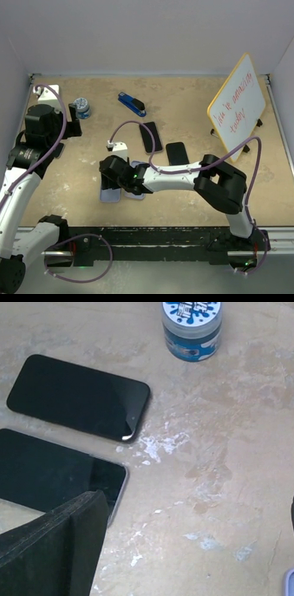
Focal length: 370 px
The camera sees the blue-and-white round tub at [192, 306] at a depth of 0.364 metres.
By my estimate, pixel [202, 523] is 0.380 metres from the camera.
Measured from the camera, pixel [224, 524] is 0.377 metres away.
The distance between the lens and pixel [282, 343] is 0.416 metres.
